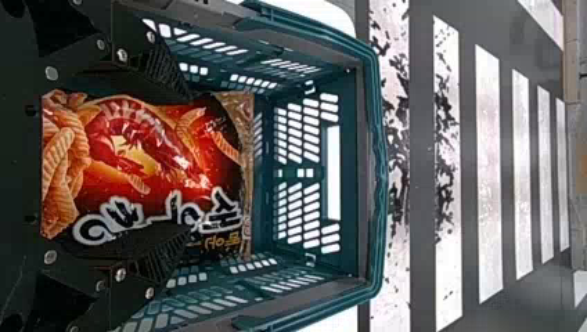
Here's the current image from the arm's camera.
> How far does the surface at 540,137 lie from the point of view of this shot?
149.0 in.
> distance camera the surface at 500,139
115.0 in.
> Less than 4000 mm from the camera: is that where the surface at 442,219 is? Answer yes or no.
Yes.
